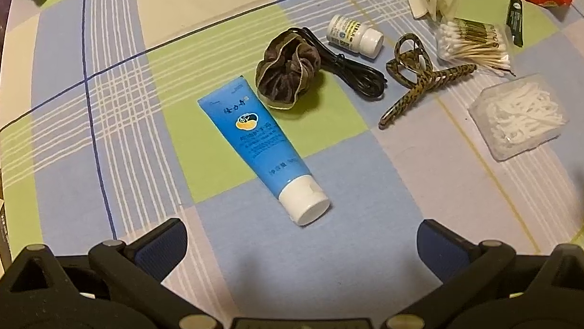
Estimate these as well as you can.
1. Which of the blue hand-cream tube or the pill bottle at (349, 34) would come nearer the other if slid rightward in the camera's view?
The blue hand-cream tube
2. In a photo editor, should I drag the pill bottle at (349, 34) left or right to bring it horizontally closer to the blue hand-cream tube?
Left
